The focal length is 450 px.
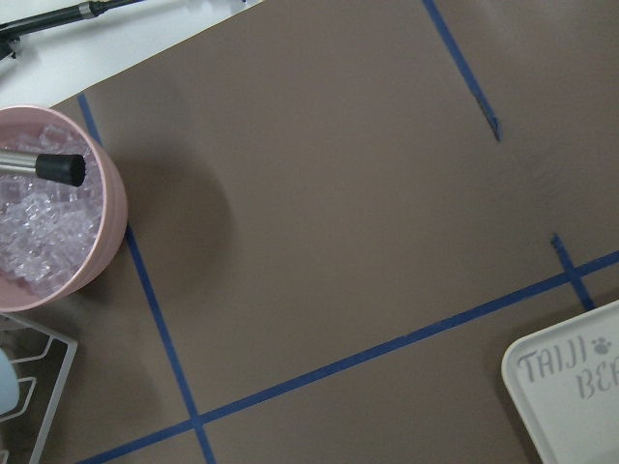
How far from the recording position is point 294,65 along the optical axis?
49.1 cm

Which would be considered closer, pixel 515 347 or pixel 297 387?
pixel 515 347

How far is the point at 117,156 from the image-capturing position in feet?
1.69

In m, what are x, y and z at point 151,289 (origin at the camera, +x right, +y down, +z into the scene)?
(-0.173, 0.060, 0.491)

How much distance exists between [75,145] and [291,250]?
0.788ft

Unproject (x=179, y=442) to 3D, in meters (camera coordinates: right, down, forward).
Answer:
(-0.136, 0.216, 0.468)

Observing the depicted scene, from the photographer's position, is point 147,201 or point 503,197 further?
point 147,201

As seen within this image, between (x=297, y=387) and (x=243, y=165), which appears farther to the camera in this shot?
(x=243, y=165)

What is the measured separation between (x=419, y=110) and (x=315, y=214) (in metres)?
0.15

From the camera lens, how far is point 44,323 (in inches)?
20.01

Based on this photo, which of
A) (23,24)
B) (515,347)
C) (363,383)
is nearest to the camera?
(515,347)

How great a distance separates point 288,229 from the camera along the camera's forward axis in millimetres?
472

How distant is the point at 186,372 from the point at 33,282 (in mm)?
175

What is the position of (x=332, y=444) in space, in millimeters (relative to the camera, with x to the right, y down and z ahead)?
(22, 206, 442)

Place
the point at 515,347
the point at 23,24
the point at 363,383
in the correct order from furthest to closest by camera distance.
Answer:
the point at 23,24 → the point at 363,383 → the point at 515,347

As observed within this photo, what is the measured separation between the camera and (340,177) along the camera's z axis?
46.9 cm

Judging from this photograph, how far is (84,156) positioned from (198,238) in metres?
0.14

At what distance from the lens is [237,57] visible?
0.50m

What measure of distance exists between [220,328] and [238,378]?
0.180ft

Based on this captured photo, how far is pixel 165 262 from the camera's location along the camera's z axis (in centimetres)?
49.2

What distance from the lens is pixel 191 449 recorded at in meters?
0.47

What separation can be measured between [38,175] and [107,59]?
10.98 inches

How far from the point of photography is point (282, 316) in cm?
46.3
